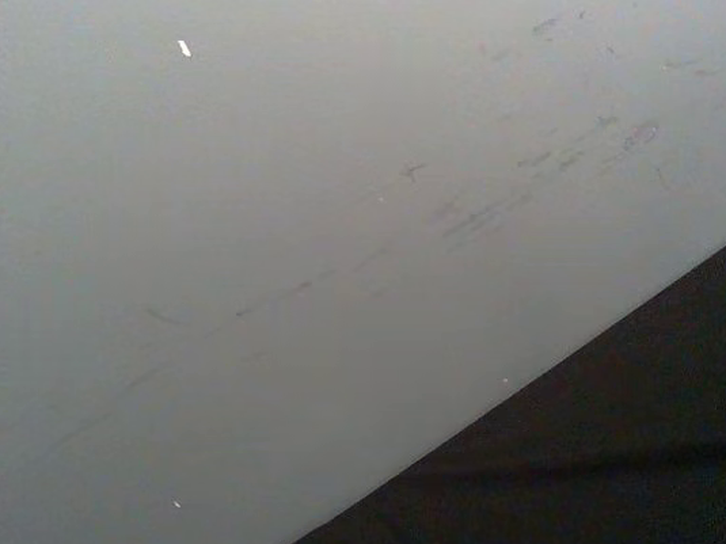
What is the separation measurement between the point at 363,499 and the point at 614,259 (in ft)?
0.969

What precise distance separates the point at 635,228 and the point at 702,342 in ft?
0.463

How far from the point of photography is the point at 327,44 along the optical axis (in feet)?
1.218

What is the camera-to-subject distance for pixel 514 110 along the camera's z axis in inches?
16.82

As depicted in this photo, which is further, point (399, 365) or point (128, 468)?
point (399, 365)

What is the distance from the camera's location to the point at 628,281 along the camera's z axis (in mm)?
478

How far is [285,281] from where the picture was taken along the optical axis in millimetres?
372

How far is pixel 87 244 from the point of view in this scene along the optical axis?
0.328 m

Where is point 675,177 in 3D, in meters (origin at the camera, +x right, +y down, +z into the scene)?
(0.287, -0.087, 0.490)

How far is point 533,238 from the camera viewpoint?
441 mm

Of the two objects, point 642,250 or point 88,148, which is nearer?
point 88,148

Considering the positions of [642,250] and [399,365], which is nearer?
[399,365]

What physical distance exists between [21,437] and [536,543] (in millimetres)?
306

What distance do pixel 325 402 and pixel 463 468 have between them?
10.6cm

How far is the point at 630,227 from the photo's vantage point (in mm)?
476

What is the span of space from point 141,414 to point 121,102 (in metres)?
0.199

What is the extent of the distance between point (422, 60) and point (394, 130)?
0.058m

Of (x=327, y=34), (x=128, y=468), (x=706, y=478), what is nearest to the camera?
(x=706, y=478)

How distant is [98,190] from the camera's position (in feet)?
1.075

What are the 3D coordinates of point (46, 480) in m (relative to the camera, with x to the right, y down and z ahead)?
(-0.196, 0.130, 0.327)

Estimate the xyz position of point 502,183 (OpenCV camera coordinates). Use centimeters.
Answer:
(11.1, -7.0, 42.8)

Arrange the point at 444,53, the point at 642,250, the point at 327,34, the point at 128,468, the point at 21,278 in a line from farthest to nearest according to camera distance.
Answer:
the point at 642,250
the point at 444,53
the point at 327,34
the point at 128,468
the point at 21,278

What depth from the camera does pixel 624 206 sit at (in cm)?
47.2
